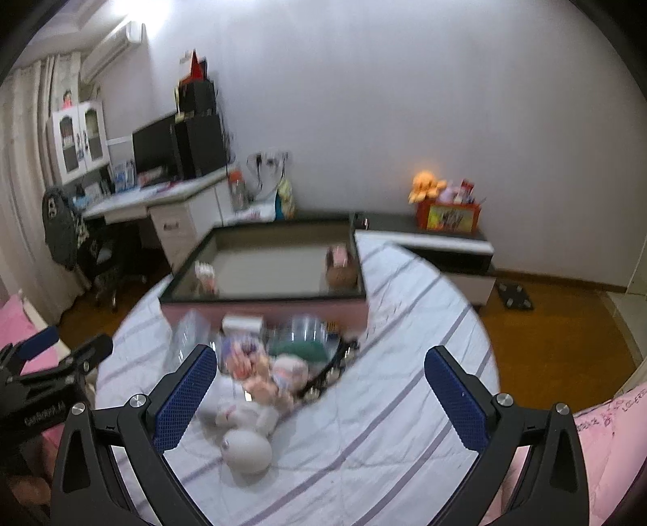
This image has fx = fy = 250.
1. At what distance from the camera does the spot at pixel x=448, y=324 appear?
A: 17.0 cm
B: 29.1 cm
B
2. Which one's nearer, the spot at pixel x=171, y=211 or the spot at pixel x=244, y=147?
A: the spot at pixel x=244, y=147
B: the spot at pixel x=171, y=211
B
3. Give me the range from the camera to the spot at pixel x=407, y=216.
A: 75.6 cm
B: 134.6 cm
C: 42.5 cm
D: 239.6 cm
B
4. From this vantage point, how far off is the spot at pixel x=275, y=477?
A: 11.0 cm
B: 16.2 cm
B
5. Depth of the spot at pixel x=297, y=126 from the viewer?
A: 84.6 cm
B: 121.6 cm
B
6. The spot at pixel x=495, y=329 closer than 200 cm to the lens?
A: No
B: Yes
B
